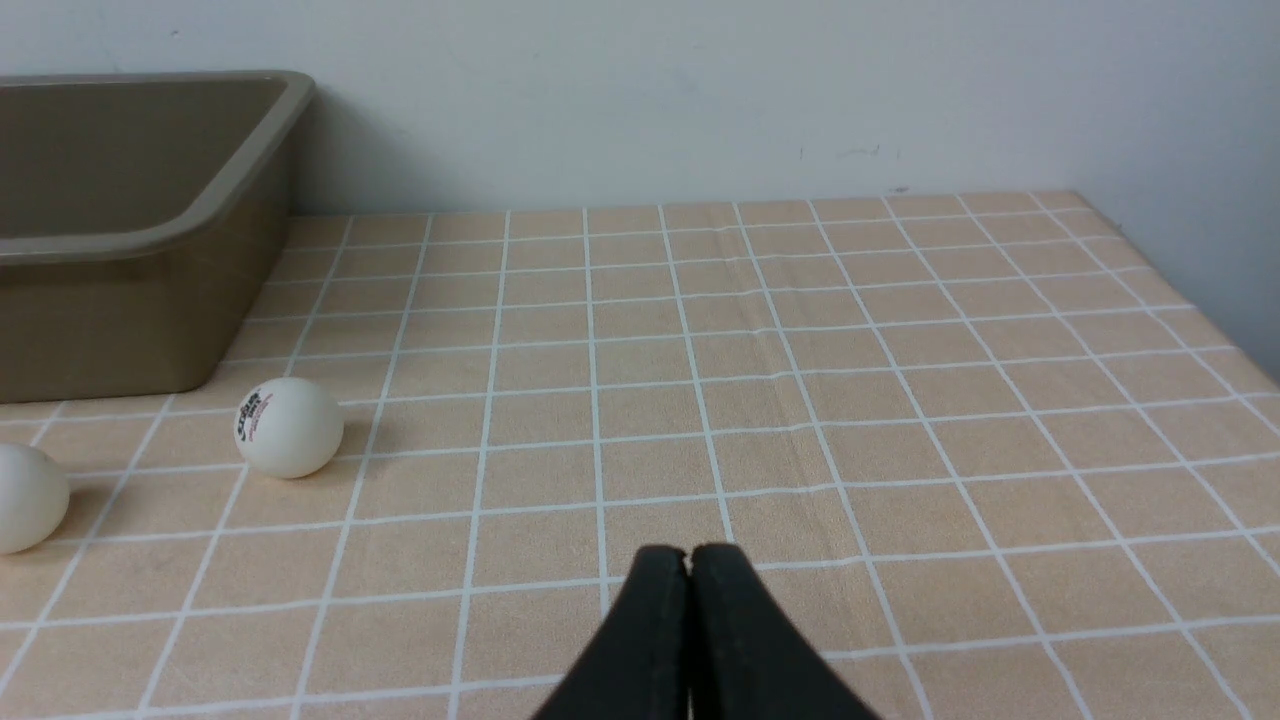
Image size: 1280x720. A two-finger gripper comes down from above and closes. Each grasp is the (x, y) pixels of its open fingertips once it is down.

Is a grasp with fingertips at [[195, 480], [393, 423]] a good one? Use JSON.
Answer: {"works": true}

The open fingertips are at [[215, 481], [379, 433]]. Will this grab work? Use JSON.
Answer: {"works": true}

